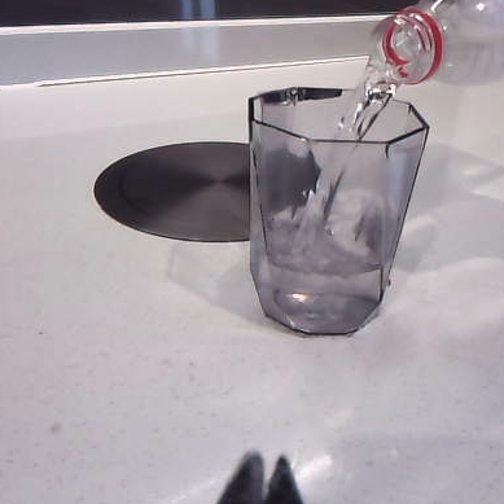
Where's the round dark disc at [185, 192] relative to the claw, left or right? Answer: left
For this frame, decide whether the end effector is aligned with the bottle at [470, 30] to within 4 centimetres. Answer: no
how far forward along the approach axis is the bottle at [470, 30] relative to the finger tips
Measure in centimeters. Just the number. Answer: 21.5
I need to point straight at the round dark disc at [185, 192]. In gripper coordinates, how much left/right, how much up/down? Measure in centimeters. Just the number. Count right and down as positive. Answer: (-9.1, 8.9)
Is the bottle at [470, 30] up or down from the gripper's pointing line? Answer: up
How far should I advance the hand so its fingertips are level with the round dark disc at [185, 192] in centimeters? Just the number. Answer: 31.1
